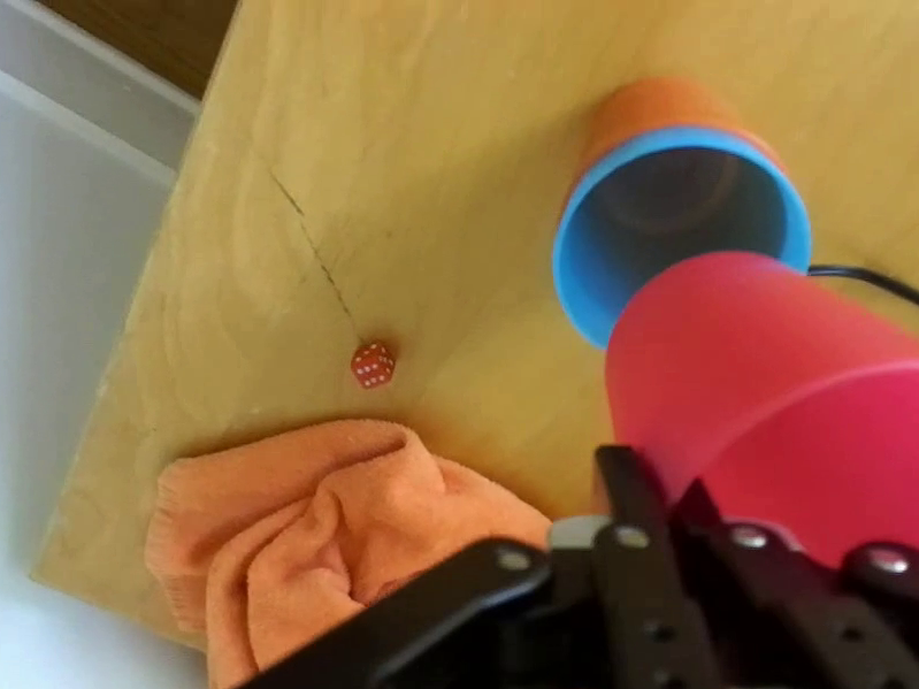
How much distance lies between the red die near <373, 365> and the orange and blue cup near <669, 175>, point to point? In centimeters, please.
roughly 15.9 centimetres
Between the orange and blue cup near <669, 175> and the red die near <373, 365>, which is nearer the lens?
the orange and blue cup
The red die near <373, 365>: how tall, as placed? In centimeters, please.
roughly 1.6 centimetres
